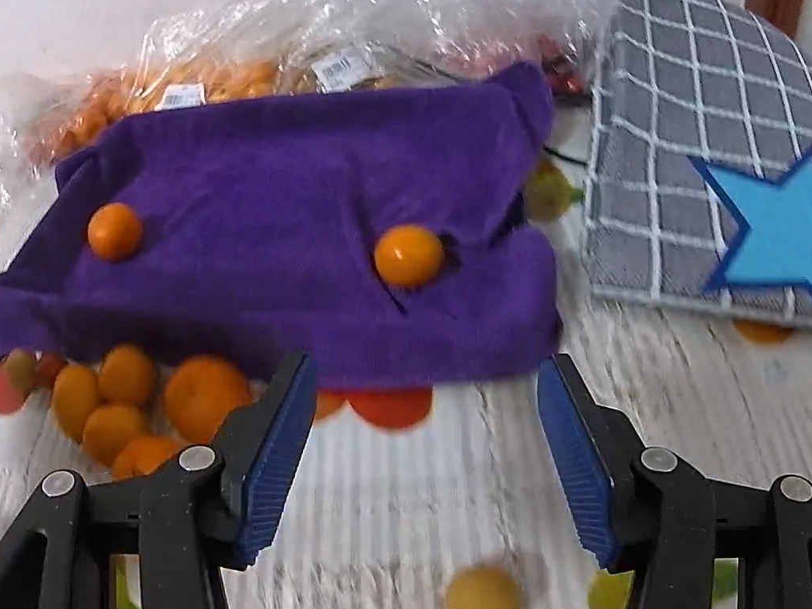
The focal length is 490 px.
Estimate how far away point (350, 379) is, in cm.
21.1
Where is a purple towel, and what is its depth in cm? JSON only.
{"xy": [265, 204], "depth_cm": 31.4}
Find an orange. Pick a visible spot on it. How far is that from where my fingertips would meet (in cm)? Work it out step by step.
Where the fingertips would meet: at (431, 374), depth ≈ 12.9 cm
Orange: at (407, 255), depth ≈ 23.7 cm
Ahead = object depth − fingertip depth = 23.7 − 12.9 = 10.8 cm
Right of the fingertips ≈ -1.1 cm
Down from the fingertips ≈ -2.9 cm
Total distance = √(ahead² + right² + down²) = √(10.8² + (-1.1)² + (-2.9)²) = 11.2 cm
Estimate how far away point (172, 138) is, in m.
0.367
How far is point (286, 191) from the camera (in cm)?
32.2
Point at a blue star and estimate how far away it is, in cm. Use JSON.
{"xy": [797, 233], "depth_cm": 23.2}
